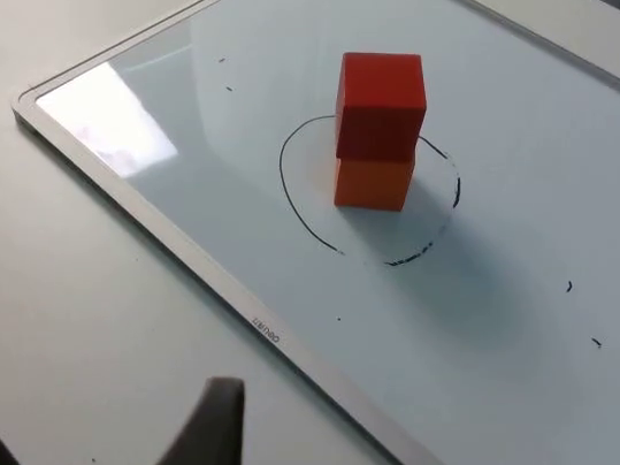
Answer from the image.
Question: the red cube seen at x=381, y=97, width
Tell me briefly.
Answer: 0.052 m

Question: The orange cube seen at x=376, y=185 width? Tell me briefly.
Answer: About 0.049 m.

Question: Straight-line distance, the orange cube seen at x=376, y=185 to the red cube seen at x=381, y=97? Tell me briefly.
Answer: Straight line: 0.073 m.

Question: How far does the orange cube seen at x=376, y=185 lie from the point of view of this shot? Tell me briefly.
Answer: I'd say 0.479 m.

